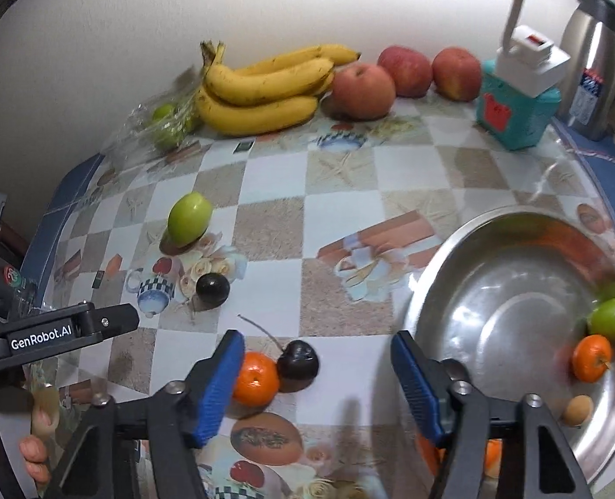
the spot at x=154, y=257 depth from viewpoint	25.1 centimeters
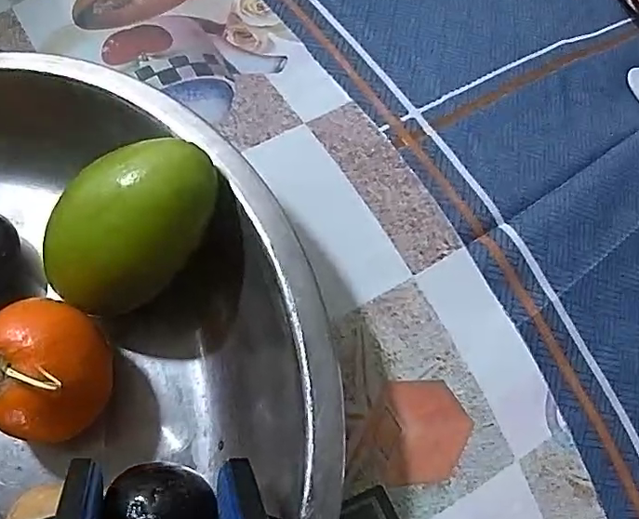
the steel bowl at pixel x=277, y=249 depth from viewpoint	13.4 centimeters
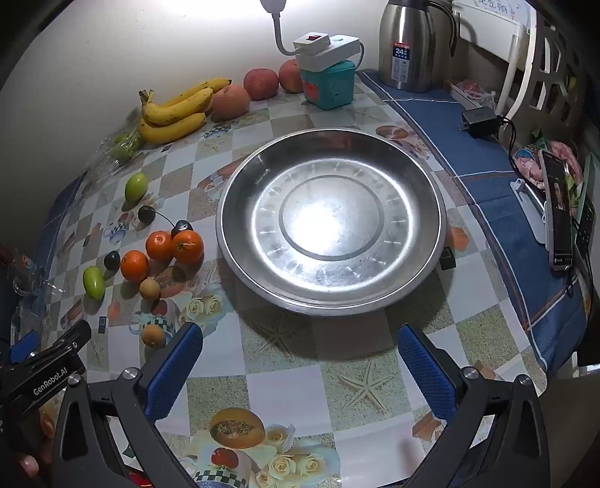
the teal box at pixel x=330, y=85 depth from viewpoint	29.7 centimeters
